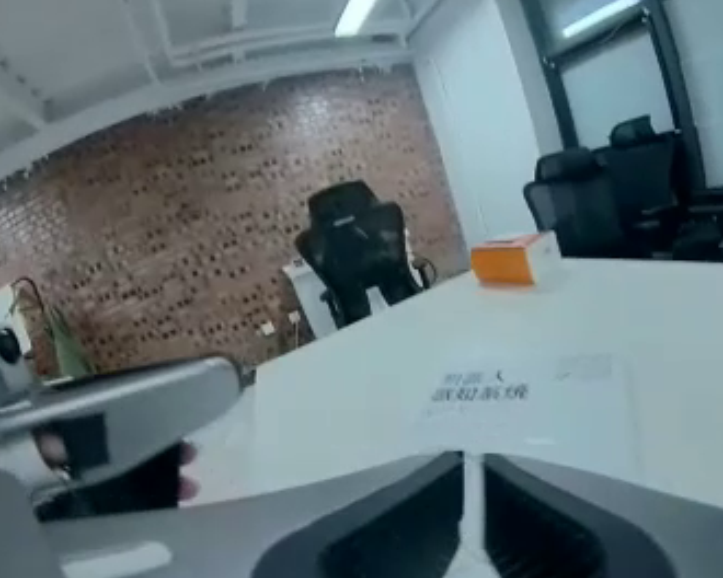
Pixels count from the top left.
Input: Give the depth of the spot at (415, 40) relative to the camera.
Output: 2.8 meters
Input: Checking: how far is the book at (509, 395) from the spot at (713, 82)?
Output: 2.2 meters
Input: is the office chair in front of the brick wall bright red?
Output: no, the chair in front of the brick wall is black.
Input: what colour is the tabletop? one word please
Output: white
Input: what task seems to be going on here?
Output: it looks like a gripper is reaching toward the flat item with printed writing on the table, maybe to pick it up.
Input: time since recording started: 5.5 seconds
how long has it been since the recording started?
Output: 5.5 seconds
